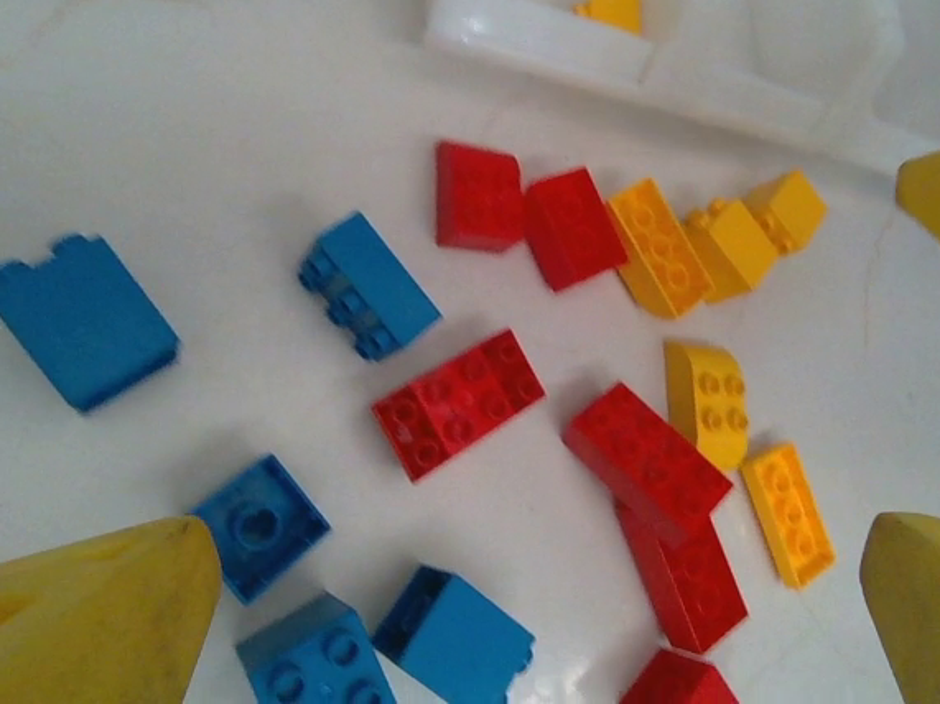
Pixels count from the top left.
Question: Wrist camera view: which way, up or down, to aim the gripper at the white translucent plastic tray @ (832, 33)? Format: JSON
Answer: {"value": "up"}

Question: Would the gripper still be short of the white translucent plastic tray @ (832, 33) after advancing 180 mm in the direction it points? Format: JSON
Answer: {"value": true}

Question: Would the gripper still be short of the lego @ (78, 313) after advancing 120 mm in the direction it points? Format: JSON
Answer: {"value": false}

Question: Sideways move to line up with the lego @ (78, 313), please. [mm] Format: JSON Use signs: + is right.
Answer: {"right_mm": -126}

